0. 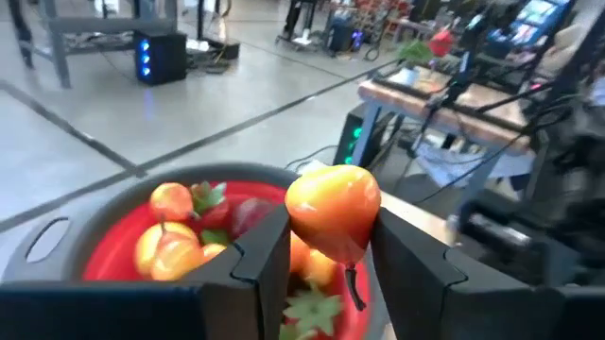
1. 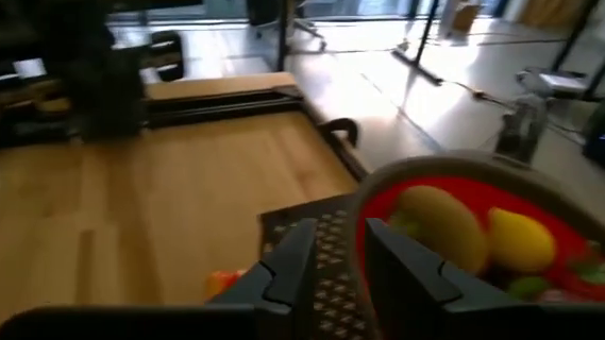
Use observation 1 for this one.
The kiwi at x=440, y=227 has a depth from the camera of twenty-two centimetres.
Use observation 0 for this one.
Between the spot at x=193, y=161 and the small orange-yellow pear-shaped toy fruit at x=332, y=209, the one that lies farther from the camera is the spot at x=193, y=161.
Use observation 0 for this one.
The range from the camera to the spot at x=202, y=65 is three hundred seventy-three centimetres.
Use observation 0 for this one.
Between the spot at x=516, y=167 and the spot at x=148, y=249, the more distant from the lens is the spot at x=516, y=167.
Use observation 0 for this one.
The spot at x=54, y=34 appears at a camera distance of two hundred forty-five centimetres.
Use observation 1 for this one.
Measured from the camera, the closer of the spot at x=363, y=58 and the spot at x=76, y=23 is the spot at x=76, y=23.
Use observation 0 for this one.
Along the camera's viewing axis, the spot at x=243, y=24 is five hundred sixty-four centimetres out.
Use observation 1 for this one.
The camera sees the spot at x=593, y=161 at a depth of two hundred nineteen centimetres.
